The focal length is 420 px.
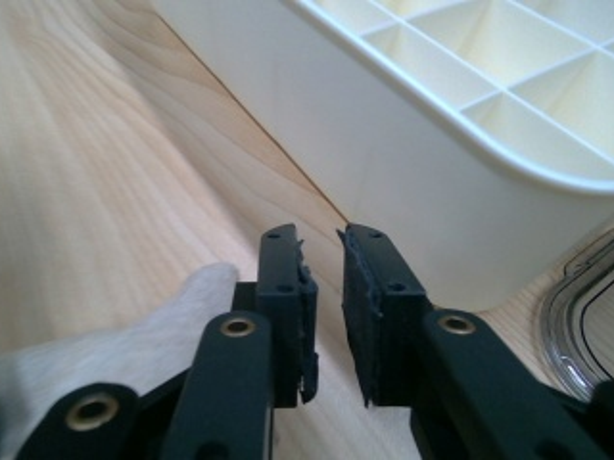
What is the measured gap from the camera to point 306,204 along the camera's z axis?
182mm

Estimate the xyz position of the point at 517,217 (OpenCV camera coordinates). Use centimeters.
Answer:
(5.2, -0.3, 10.6)

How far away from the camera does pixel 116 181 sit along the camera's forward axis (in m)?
0.179

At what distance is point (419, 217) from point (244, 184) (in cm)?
8.3

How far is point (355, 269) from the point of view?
0.274 feet

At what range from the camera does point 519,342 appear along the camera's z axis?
6.00 inches

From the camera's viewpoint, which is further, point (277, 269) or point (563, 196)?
point (563, 196)

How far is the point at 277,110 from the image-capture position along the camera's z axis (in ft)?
0.593

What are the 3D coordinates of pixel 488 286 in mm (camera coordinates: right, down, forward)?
(57, 18, 135)

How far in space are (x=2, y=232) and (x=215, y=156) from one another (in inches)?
3.64

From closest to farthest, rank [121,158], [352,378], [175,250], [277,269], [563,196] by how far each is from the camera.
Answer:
[277,269], [563,196], [352,378], [175,250], [121,158]

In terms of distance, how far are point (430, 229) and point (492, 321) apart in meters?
0.052

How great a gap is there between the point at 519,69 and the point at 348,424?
0.190m

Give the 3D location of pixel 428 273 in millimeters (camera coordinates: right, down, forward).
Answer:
(41, 15, 144)

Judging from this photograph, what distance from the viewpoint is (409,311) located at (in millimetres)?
68

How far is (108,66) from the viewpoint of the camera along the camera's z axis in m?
0.229

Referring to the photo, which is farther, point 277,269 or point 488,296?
point 488,296

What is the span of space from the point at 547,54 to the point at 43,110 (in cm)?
24.7

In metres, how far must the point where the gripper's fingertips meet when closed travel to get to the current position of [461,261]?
0.047

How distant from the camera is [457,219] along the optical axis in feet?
0.390

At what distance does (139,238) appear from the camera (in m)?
0.162

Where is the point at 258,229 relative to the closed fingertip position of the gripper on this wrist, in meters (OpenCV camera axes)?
(-0.023, -0.007, 0.058)

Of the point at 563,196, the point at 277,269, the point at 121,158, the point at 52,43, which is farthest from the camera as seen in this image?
the point at 52,43

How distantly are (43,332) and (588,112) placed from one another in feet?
0.795

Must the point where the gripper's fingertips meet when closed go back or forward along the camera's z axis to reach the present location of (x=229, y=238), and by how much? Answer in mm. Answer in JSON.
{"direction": "forward", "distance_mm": 54}

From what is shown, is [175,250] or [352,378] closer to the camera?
[352,378]

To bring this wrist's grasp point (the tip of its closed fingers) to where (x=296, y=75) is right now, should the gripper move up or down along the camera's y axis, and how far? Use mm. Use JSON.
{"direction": "up", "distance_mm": 64}
